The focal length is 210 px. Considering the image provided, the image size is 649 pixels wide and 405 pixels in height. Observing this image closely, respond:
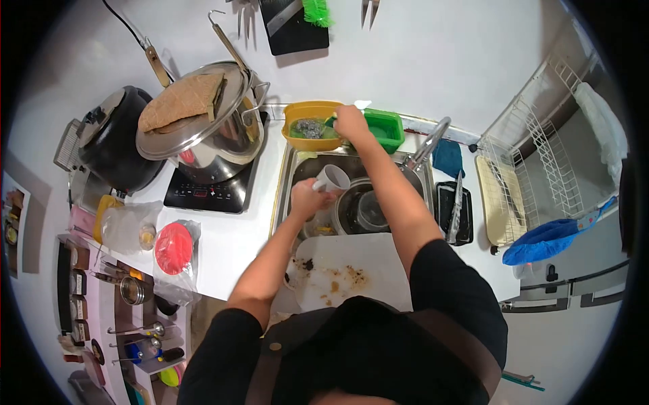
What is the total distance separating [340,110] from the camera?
1.437 ft

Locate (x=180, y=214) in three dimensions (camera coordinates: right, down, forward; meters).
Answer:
(-0.432, 0.032, 0.541)

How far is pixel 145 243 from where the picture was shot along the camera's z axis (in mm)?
470

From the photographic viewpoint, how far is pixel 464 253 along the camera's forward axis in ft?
1.61

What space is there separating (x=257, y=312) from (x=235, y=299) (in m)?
0.05

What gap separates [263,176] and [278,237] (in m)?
0.25

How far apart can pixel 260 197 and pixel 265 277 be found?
0.27 meters

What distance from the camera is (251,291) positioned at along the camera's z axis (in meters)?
0.33

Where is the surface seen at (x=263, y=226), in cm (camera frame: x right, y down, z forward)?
(-14.5, 5.9, 53.2)

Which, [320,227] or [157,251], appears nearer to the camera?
[157,251]

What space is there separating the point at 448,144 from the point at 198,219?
0.86m

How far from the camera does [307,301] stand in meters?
0.46

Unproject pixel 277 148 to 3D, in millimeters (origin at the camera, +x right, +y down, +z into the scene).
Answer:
(-130, -175, 627)

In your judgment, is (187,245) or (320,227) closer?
(187,245)

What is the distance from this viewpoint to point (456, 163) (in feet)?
1.95

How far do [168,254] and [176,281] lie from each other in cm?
7.9

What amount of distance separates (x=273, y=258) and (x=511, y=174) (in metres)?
0.92

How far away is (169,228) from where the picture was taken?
0.48 metres

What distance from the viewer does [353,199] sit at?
712 millimetres

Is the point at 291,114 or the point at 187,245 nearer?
the point at 187,245

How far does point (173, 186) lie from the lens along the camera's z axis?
509 mm
